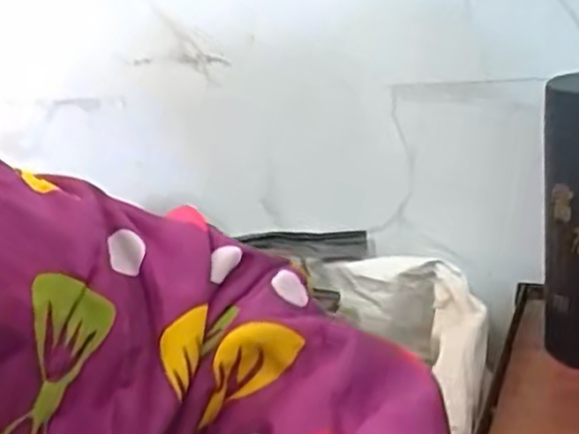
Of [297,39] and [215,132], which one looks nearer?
[297,39]

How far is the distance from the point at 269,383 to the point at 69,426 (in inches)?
2.50

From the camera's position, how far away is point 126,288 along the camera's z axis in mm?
240

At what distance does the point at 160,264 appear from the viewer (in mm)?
247

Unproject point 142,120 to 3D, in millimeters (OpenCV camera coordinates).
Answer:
(-138, -91, 671)

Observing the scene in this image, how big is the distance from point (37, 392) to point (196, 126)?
44.8 cm

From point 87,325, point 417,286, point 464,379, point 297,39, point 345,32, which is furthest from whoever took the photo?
point 417,286

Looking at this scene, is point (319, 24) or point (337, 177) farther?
point (337, 177)

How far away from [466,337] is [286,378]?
281mm

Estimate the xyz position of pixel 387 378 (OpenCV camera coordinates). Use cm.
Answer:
(3.1, 5.1, 22.2)

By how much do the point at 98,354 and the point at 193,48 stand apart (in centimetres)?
40.6

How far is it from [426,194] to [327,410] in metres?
0.424

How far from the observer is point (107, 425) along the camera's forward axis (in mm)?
225

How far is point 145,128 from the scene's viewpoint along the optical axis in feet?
2.217

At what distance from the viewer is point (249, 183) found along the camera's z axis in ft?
2.119

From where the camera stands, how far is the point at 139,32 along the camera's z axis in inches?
23.69

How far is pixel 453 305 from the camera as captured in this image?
511 millimetres

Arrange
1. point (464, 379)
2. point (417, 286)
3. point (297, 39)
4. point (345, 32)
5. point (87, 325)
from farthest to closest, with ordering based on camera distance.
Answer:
point (417, 286) > point (464, 379) > point (297, 39) > point (345, 32) > point (87, 325)

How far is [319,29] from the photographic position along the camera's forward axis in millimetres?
365

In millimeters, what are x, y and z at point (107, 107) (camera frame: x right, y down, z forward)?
(-175, -106, 687)

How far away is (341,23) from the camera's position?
331 millimetres

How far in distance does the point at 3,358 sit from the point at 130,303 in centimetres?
4.6

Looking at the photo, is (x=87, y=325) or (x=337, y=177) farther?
(x=337, y=177)
